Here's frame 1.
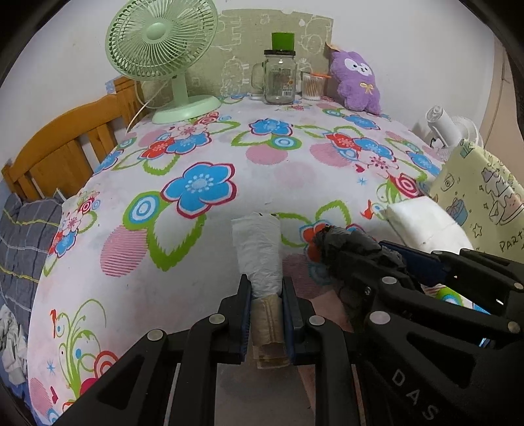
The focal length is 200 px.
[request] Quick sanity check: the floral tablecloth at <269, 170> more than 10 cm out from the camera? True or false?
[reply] true
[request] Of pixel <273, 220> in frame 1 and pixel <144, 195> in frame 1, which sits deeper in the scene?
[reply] pixel <144, 195> in frame 1
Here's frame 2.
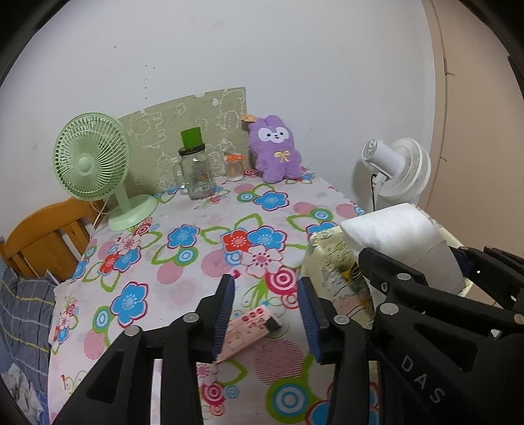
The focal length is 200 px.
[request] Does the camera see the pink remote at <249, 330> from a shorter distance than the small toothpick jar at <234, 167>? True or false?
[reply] true
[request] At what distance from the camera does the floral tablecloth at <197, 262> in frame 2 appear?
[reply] 34 cm
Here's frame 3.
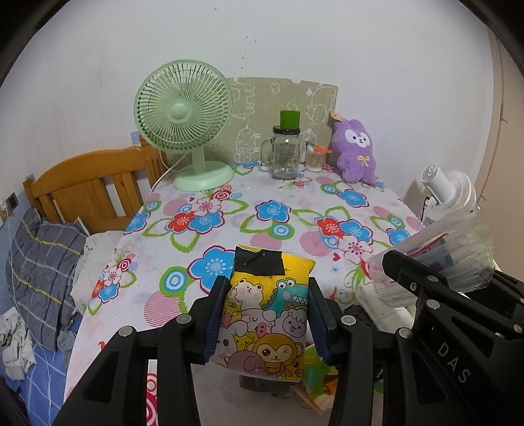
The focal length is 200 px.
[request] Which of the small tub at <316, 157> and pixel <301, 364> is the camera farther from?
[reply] the small tub at <316, 157>
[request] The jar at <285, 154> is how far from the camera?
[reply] 50 cm
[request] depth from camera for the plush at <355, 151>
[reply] 52 cm
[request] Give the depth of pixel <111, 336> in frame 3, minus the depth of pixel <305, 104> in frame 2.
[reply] -40 cm
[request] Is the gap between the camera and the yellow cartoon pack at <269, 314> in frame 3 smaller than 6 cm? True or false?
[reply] false
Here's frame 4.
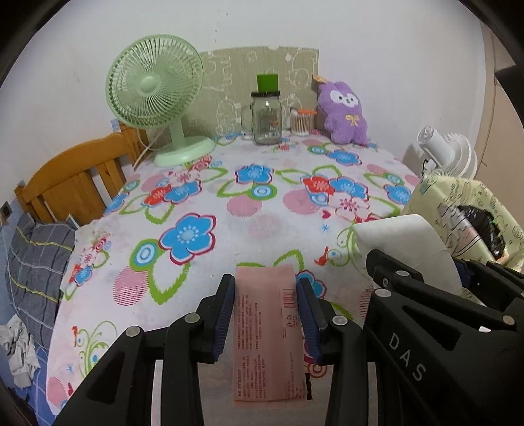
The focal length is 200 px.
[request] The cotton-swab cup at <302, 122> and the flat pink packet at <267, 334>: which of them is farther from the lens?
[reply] the cotton-swab cup
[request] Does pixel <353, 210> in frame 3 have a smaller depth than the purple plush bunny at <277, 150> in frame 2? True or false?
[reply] true
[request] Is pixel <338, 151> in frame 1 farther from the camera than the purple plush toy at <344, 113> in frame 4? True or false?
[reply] false
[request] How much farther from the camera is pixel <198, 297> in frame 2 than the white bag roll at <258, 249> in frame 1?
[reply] 16 cm
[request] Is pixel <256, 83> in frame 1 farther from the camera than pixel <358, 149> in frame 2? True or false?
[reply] false
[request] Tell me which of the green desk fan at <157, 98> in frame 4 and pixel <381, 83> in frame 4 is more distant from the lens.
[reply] pixel <381, 83> in frame 4
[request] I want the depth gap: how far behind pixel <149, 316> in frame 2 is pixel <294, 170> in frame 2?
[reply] 31 cm
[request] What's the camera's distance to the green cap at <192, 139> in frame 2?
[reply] 44 cm
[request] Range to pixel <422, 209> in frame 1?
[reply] 15 cm
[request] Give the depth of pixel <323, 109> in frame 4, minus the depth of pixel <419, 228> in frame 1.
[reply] 35 cm
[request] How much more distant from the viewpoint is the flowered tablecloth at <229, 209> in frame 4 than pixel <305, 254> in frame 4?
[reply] 7 cm
